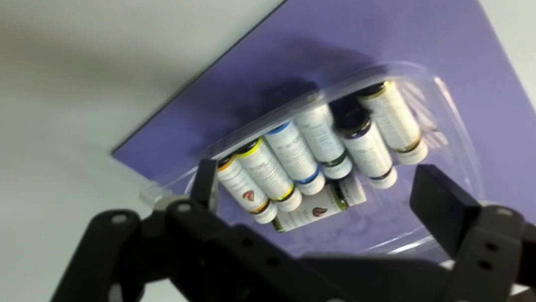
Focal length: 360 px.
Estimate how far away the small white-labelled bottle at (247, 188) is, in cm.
29.1
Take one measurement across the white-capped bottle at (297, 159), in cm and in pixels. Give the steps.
Actual size ≈ 2.3 cm
Edge pixels: (284, 167), (310, 152)
Size in the image = sqrt((310 - 284)^2 + (167 - 152)^2) = 30 px
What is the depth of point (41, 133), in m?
0.273
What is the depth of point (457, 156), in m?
0.289
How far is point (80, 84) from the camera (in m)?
0.247
